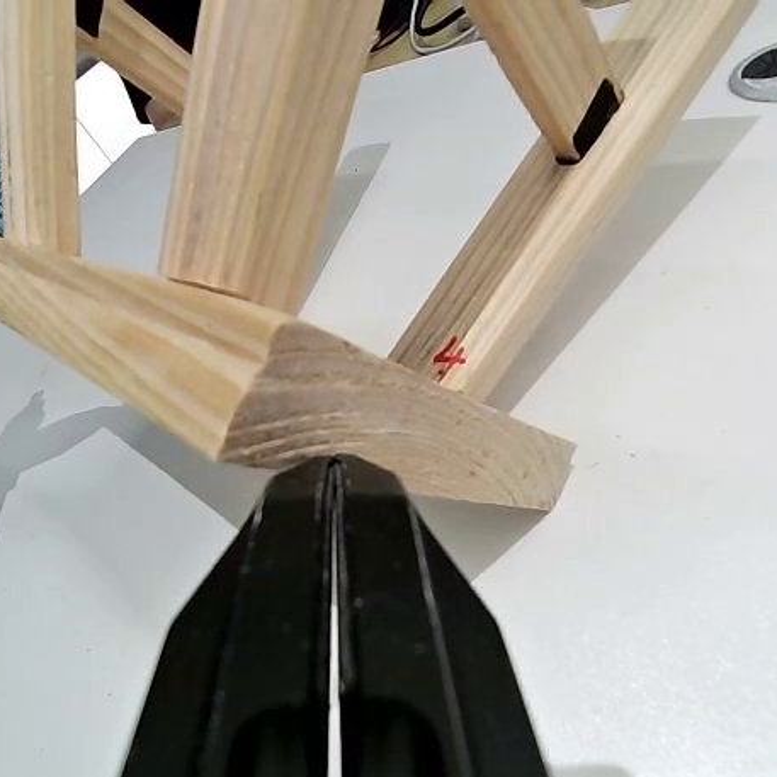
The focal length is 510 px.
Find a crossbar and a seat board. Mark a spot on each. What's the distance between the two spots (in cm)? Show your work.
Crossbar: pixel (538, 43), depth ≈ 14.4 cm
Seat board: pixel (131, 349), depth ≈ 10.4 cm
Difference across the image ≈ 13.5 cm
Depth difference = 14.4 − 10.4 = 4.0 cm
Total distance = √(difference across the image² + depth difference²) = √(13.5² + 4.0²) = 14.1 cm
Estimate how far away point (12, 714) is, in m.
0.23
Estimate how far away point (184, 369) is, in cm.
9.3
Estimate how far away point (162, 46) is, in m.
0.24
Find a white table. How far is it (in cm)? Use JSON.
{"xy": [708, 560], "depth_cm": 15.0}
